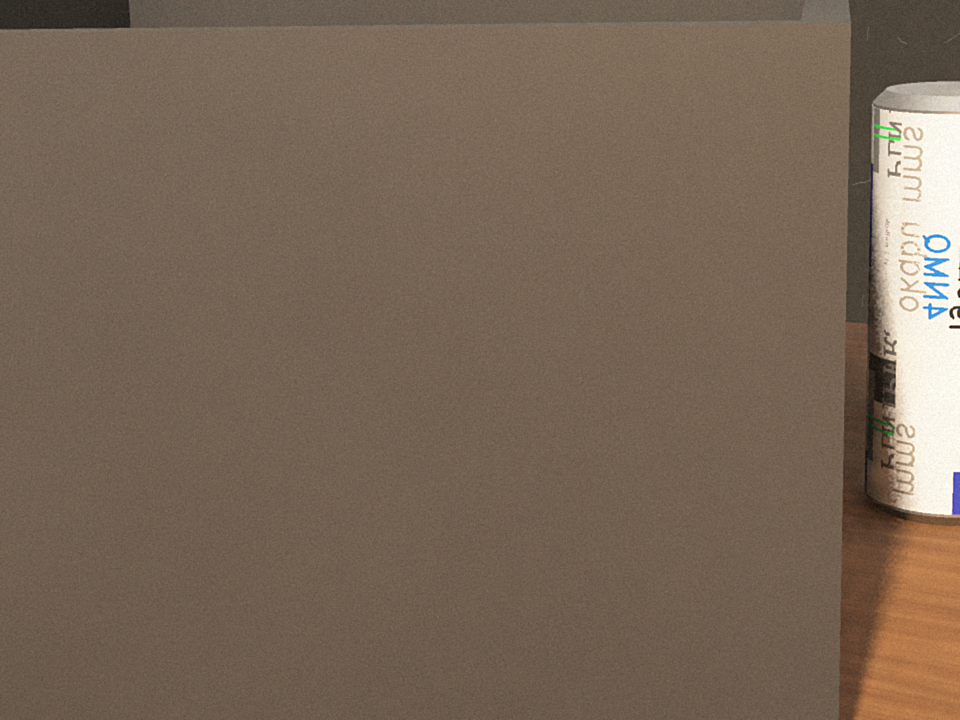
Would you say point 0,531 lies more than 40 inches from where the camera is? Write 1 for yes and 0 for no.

0

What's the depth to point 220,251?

18 inches

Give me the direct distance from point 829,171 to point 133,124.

6 inches

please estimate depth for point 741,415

18 inches

